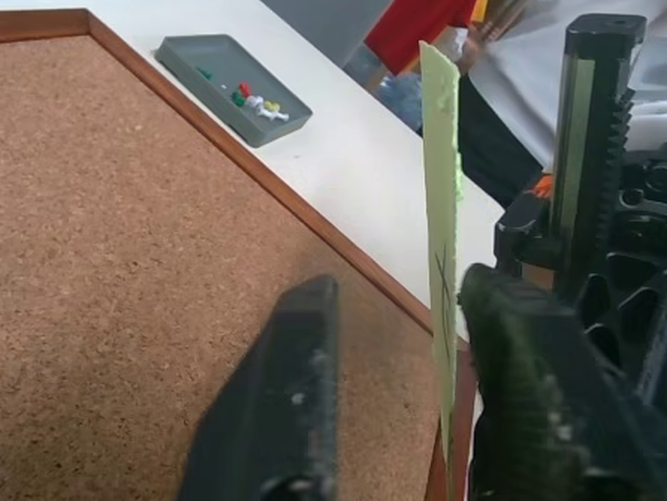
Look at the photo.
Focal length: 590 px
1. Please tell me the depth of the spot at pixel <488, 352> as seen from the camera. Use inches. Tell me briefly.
Measured from the camera, the spot at pixel <488, 352> is 3.1 in away.
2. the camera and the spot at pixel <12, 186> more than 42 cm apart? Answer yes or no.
No.
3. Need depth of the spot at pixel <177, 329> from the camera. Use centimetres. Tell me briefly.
From where the picture was taken, the spot at pixel <177, 329> is about 21.0 cm away.
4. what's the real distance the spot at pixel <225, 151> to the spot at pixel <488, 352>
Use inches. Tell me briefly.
The distance from the spot at pixel <225, 151> to the spot at pixel <488, 352> is 10.4 in.
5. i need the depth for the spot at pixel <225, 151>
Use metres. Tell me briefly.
Relative to the camera, the spot at pixel <225, 151> sits at a depth of 0.321 m.
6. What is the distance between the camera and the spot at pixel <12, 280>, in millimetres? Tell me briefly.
The spot at pixel <12, 280> sits 182 mm from the camera.
